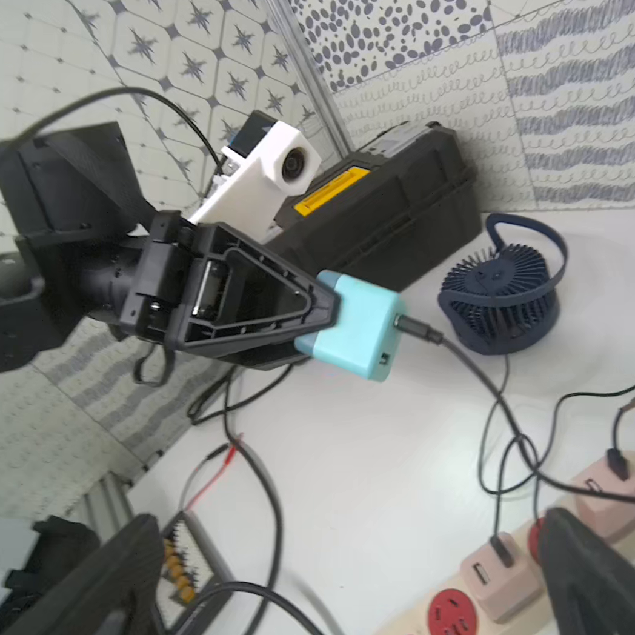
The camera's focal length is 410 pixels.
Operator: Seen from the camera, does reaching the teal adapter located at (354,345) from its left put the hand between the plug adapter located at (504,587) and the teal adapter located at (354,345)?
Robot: No
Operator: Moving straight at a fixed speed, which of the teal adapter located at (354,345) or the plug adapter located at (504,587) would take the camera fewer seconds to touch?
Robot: The teal adapter
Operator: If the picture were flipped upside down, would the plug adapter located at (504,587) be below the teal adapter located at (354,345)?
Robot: No
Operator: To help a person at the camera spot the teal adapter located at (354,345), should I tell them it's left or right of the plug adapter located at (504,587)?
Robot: Left
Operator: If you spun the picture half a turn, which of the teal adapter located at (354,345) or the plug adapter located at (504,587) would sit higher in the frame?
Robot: The plug adapter
